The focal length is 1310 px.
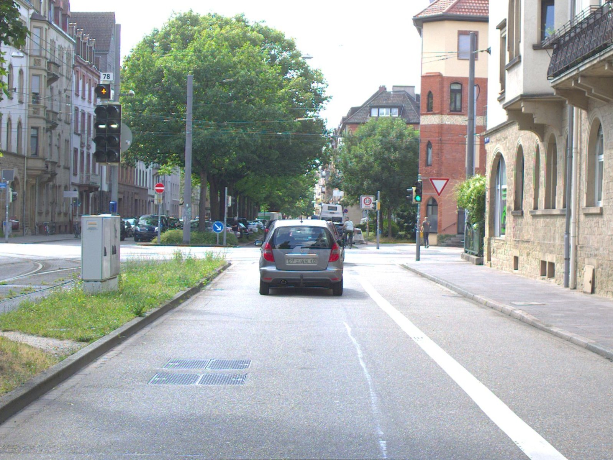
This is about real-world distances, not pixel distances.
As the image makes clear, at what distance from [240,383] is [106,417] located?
101 inches

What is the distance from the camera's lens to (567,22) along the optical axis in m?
31.4

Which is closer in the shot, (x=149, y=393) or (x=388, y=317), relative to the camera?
(x=149, y=393)

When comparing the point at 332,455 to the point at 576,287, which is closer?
the point at 332,455

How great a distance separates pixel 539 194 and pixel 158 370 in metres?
24.7

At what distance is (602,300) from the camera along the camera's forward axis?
26004 millimetres

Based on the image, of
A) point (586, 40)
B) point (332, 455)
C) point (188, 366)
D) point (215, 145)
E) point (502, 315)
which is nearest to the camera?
point (332, 455)

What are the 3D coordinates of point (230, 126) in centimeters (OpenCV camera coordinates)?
(-463, -620, 7936)

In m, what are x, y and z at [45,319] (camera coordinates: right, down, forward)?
(-3.57, 1.22, 17.93)

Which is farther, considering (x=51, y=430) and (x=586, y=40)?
(x=586, y=40)

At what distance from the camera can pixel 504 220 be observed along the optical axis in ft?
145

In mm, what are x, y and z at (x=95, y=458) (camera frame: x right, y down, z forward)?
(-1356, 1464, 8457)

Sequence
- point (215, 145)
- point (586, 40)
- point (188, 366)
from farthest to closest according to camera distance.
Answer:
point (215, 145) > point (586, 40) > point (188, 366)

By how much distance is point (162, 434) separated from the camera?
30.9ft

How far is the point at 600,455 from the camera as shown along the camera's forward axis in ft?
29.4

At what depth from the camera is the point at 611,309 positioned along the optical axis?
923 inches

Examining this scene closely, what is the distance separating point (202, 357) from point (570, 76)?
15.9m

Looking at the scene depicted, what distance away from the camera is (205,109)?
76855mm

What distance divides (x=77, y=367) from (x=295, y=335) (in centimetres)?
536

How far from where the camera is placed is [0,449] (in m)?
8.72

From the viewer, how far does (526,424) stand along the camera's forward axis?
1022 centimetres

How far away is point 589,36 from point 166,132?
5281cm

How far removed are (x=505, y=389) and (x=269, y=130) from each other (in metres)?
66.3
